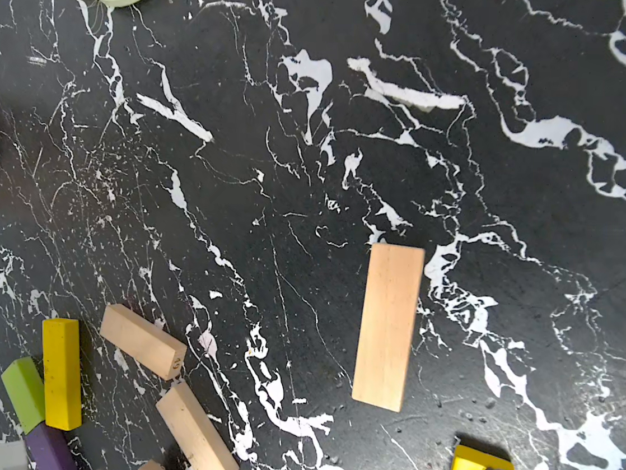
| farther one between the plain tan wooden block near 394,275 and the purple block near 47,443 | the purple block |
